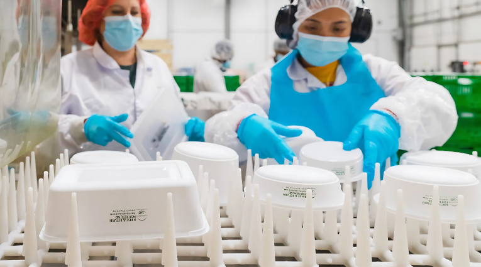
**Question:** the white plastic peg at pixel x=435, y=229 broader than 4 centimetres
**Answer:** no

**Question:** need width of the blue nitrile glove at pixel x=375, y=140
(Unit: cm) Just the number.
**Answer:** 10.9

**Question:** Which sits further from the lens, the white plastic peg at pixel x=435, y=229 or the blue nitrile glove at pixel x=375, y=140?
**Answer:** blue nitrile glove

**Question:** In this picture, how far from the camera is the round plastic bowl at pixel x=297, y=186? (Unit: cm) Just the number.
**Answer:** 81.9

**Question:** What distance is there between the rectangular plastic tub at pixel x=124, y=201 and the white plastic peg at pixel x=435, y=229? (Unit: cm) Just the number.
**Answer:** 45.0

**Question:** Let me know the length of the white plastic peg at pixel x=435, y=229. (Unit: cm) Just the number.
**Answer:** 11.7

